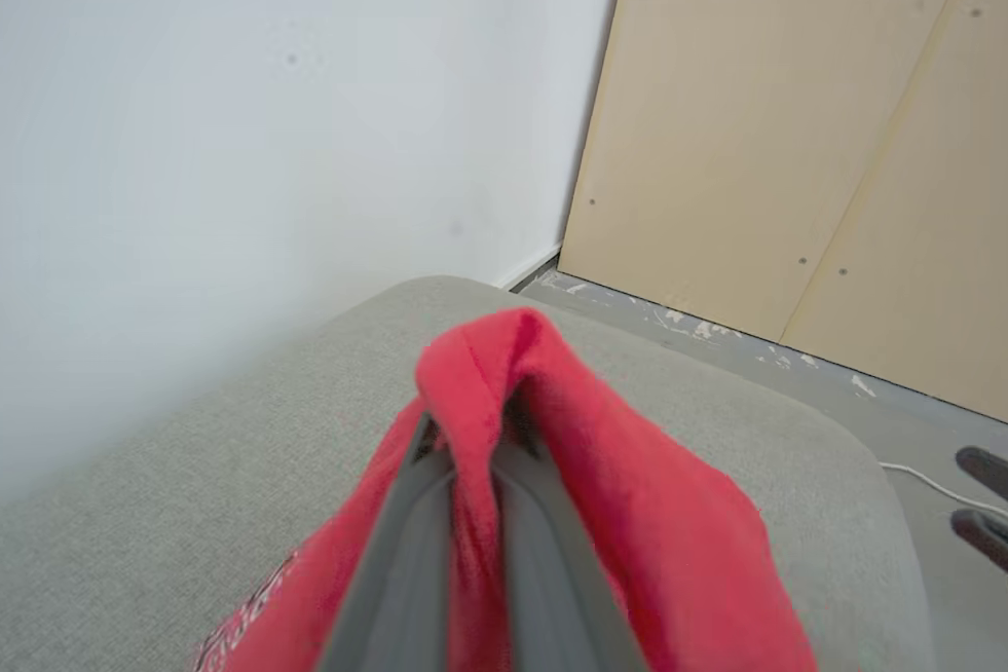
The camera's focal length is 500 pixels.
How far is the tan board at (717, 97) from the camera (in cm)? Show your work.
Physical size: about 57.4 cm
Edge pixels: (605, 62), (874, 148)
Size in the image = sqrt((874 - 605)^2 + (148 - 62)^2) = 282 px
Distance from the camera = focal length * physical size / size in the image = 500 * 57.4 / 282 = 101.8 cm
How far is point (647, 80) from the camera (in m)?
1.09
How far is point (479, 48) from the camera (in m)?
0.79
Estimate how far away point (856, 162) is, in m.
0.99
